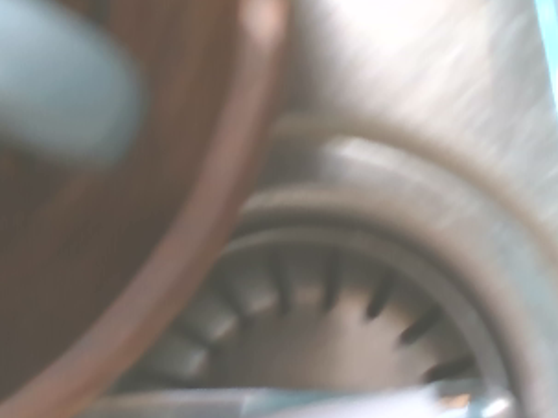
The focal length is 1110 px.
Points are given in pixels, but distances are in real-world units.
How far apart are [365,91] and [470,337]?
2.09 inches

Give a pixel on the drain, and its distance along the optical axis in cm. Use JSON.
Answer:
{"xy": [310, 343], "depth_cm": 22.0}

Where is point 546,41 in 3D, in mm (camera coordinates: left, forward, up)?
(-53, 219, 33)

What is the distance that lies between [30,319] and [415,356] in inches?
2.89

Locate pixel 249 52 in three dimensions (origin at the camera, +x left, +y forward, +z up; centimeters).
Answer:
(0.4, 16.0, 2.3)

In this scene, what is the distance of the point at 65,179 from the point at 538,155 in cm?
9.1

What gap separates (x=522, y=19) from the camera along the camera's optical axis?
22.1cm

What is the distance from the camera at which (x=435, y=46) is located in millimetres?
221

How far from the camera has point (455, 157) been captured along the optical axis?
21.1 centimetres

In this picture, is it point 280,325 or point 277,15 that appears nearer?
point 277,15

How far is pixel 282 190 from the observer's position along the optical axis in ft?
0.686

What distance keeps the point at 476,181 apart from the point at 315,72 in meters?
0.040

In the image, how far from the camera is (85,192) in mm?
196

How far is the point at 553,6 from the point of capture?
0.725ft

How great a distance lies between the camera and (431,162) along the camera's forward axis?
0.698 feet

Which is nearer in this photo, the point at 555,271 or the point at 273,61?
the point at 273,61

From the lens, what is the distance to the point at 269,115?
165 mm
